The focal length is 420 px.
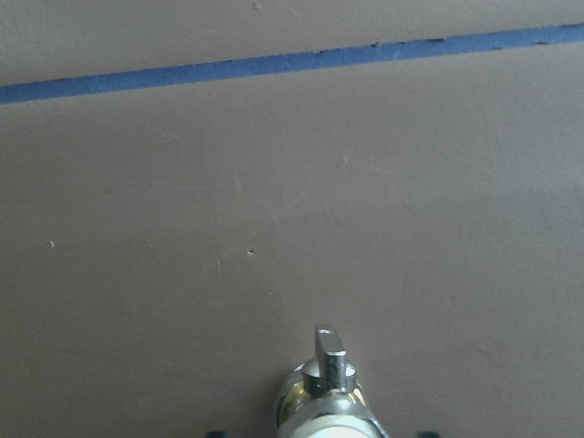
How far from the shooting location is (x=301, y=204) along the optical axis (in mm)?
220

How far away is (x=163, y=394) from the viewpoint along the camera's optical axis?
21.2cm

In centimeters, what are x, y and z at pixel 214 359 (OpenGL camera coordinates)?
(-3.9, -6.9, -21.4)

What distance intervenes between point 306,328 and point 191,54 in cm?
15.6

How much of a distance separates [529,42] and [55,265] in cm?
27.6

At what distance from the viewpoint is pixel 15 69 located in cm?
22.5

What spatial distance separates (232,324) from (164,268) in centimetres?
4.5

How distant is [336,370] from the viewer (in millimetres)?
189

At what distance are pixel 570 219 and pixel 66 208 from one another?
0.859 feet

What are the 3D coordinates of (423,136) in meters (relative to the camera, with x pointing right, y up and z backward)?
(0.069, 0.045, -0.223)

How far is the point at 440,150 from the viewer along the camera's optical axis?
0.730 ft

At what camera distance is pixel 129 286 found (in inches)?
8.51

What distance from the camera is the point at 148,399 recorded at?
0.695ft

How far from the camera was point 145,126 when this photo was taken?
0.730 feet

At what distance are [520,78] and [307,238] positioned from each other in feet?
0.467

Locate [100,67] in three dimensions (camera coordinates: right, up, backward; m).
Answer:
(-0.102, 0.082, -0.225)

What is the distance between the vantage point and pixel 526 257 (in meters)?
0.218

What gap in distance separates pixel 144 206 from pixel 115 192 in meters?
0.017
